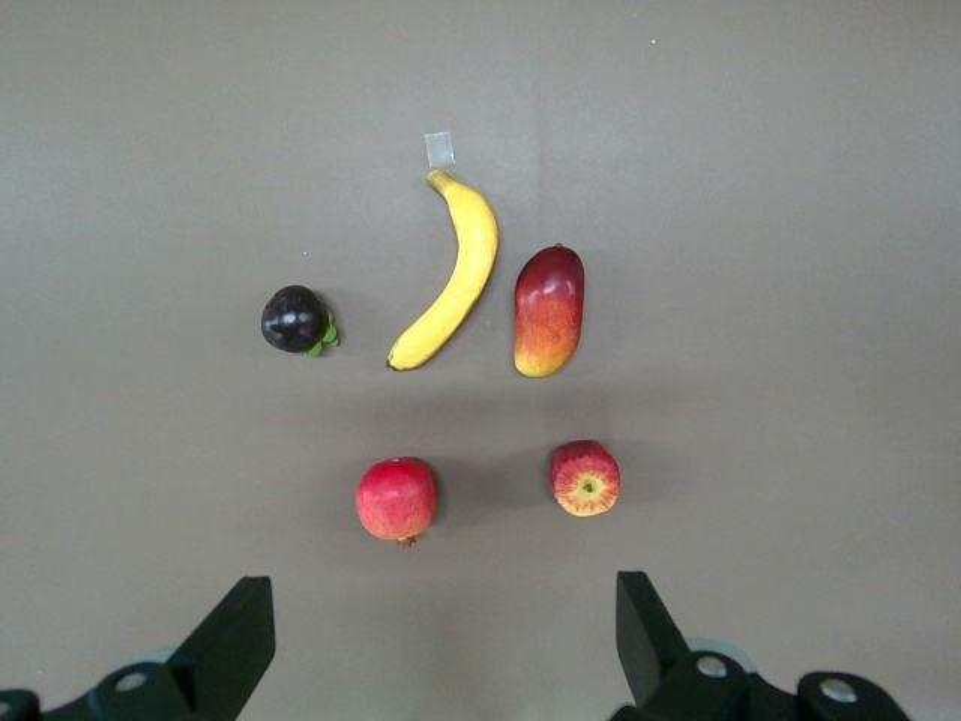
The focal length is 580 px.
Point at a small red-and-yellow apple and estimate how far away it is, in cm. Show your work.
Location: (586, 473)
Endpoints: (551, 478), (619, 478)
Apparent size = 619 − 551 = 68 px
Real size ≈ 6.2 cm
Distance from the camera = focal length × real size / apparent size = 580 × 6.2 / 68 = 52.9 cm
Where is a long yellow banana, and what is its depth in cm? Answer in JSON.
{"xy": [475, 224], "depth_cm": 52.7}
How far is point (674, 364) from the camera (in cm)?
57.2
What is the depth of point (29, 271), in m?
0.573
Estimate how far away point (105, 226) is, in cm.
56.3
